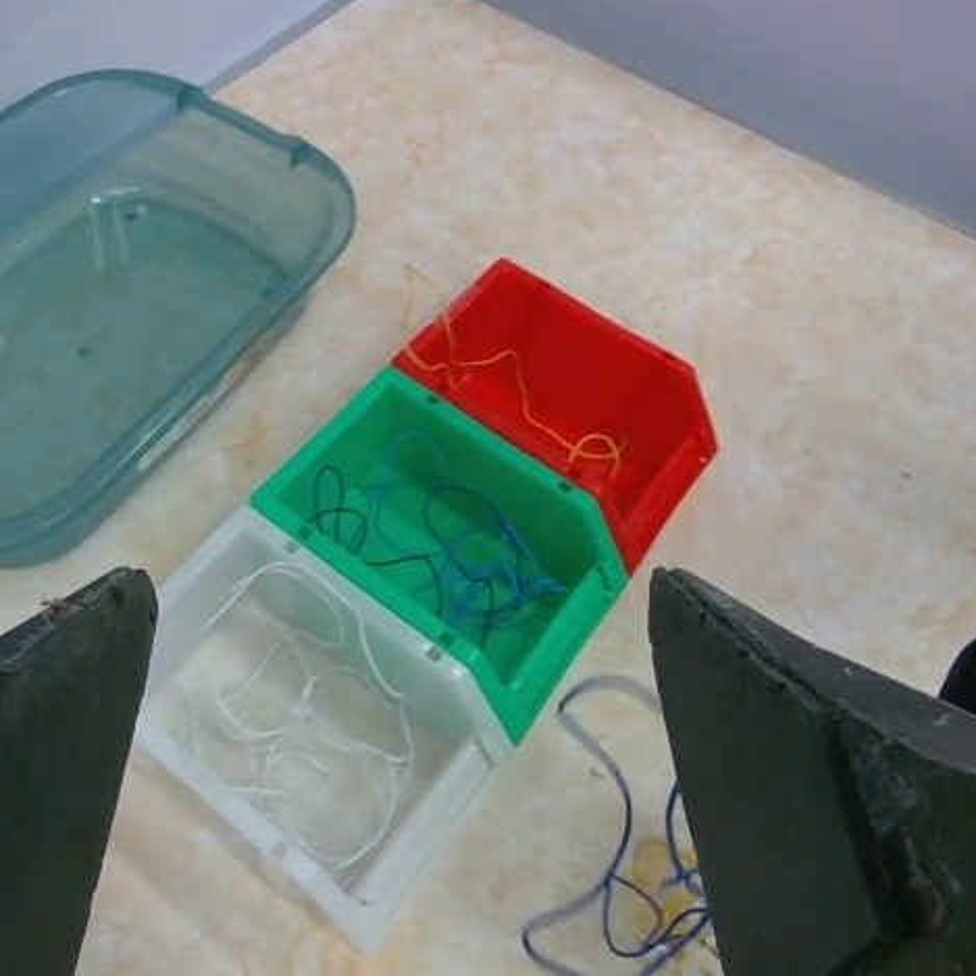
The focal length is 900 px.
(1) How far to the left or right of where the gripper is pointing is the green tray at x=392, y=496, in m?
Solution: 0.004 m left.
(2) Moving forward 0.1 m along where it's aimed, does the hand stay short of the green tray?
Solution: Yes.
